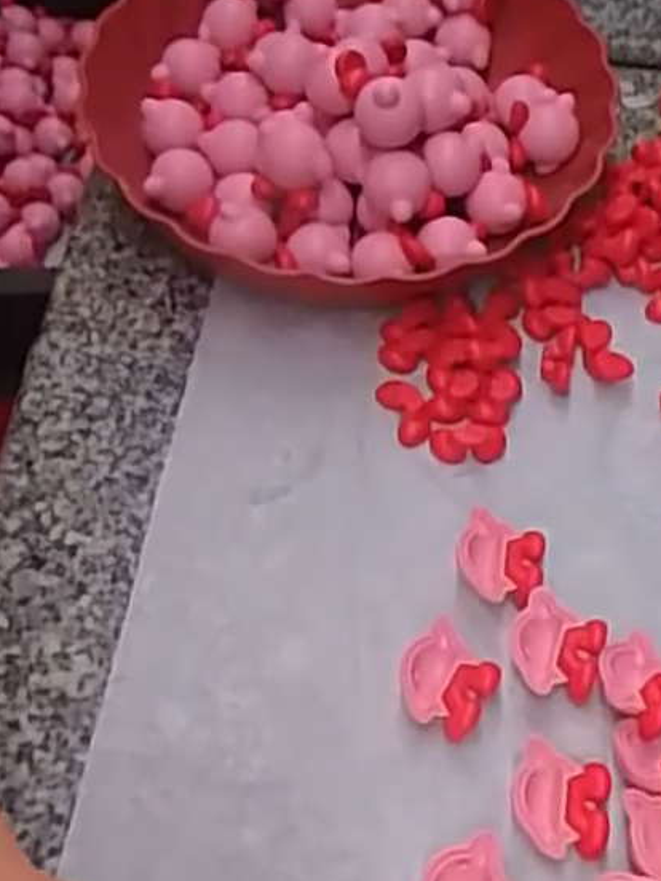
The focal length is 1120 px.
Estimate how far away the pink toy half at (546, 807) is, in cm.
38.3
